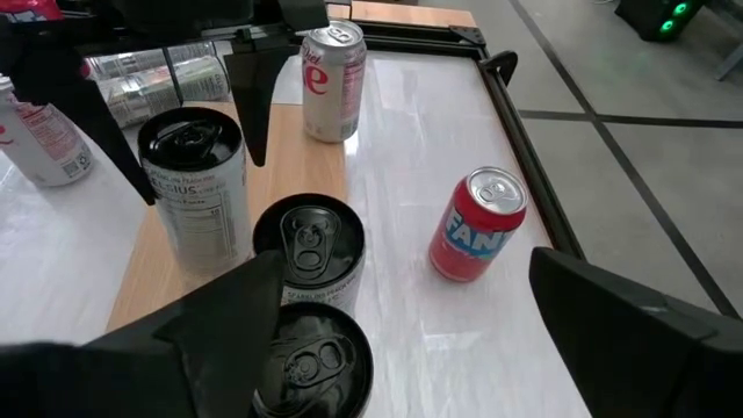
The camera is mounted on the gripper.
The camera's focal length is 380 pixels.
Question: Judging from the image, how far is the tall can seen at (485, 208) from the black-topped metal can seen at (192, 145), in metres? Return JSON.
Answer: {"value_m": 0.23}

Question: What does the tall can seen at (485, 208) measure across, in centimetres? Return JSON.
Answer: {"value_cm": 6}

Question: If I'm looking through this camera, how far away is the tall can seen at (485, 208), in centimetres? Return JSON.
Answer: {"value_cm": 31}

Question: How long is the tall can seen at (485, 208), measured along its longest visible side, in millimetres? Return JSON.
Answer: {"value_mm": 122}

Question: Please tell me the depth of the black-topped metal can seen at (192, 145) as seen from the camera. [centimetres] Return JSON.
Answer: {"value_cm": 21}

